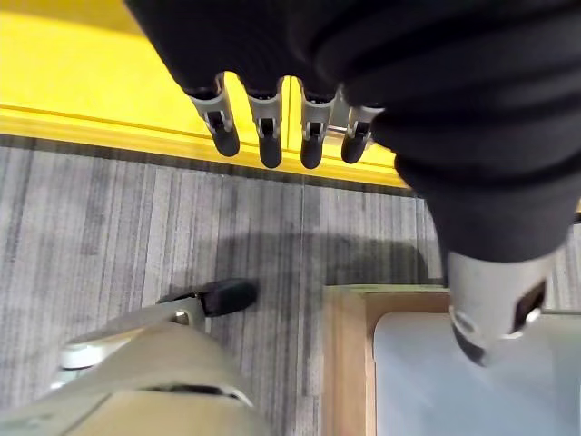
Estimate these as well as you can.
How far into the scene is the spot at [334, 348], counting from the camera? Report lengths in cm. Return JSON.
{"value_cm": 59.2}
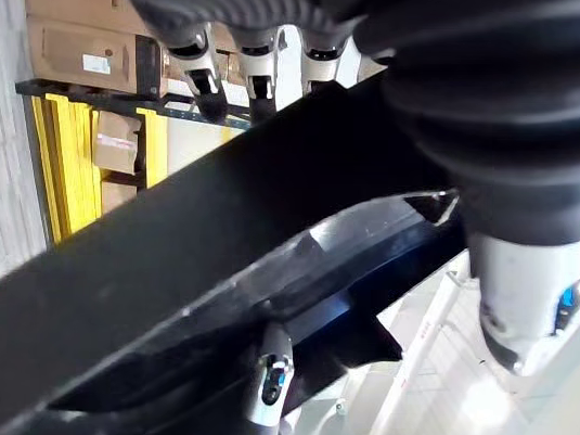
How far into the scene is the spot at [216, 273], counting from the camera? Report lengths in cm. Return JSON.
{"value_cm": 8.0}
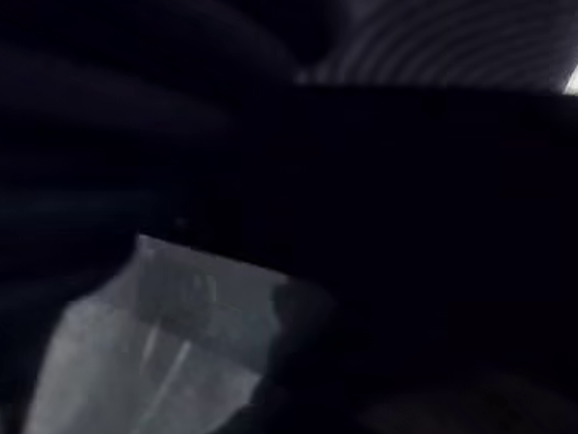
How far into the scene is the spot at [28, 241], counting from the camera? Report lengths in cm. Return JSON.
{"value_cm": 8.5}
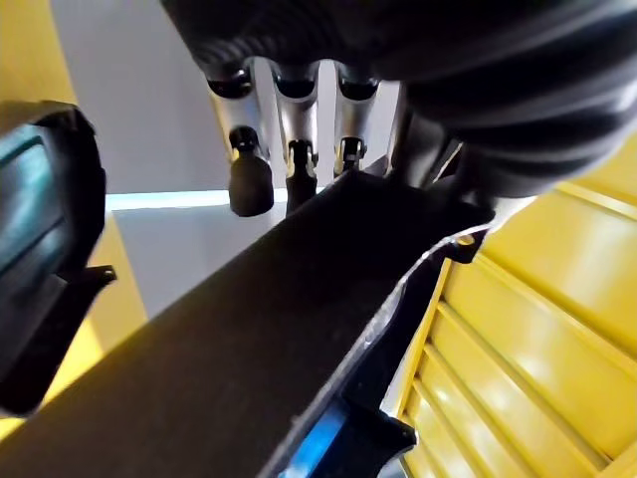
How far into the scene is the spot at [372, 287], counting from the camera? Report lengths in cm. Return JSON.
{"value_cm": 6.9}
